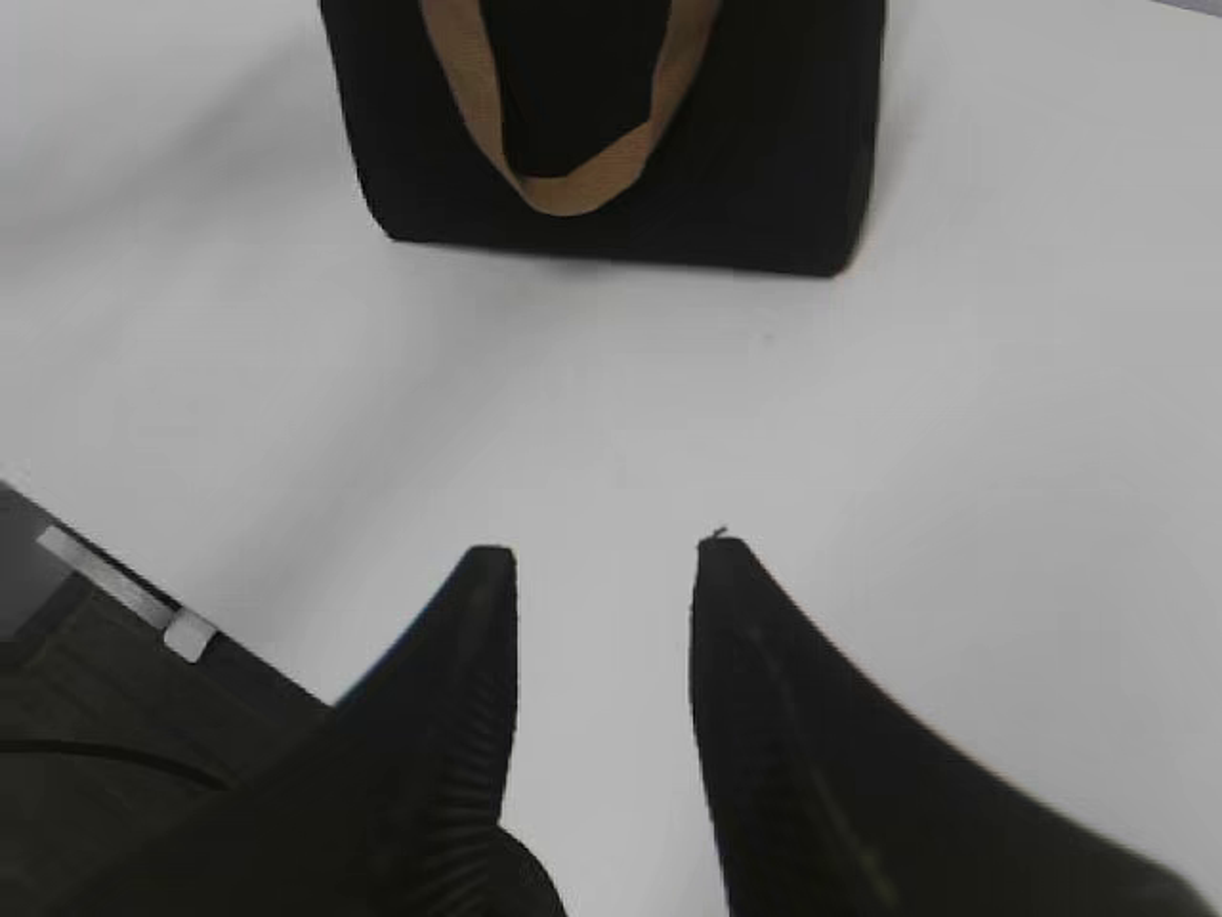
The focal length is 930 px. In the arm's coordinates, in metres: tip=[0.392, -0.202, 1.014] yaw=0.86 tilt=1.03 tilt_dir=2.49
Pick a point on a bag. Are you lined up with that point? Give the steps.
Bag: at (764, 136)
Going straight down, the gripper lands at: (670, 896)
Error right in the image ≈ 0.059 m
Error up in the image ≈ 0.281 m
Image right, in the arm's axes = (cos(yaw), sin(yaw)) = (cos(0.86), sin(0.86)) = (0.652, 0.758)
Image up, in the arm's axes = (-sin(yaw), cos(yaw)) = (-0.758, 0.652)
Move = error right × image right + error up × image up = 0.059 × (0.652, 0.758) + 0.281 × (-0.758, 0.652) = (-0.175, 0.228) m
Target = tip + move = (0.392, -0.202) + (-0.175, 0.228) = (0.217, 0.026) m
Distance to move = √((-0.175)² + 0.228²) = 0.287 m
Lined up (within 0.02 m)? 0.287 ≥ 0.02, so no
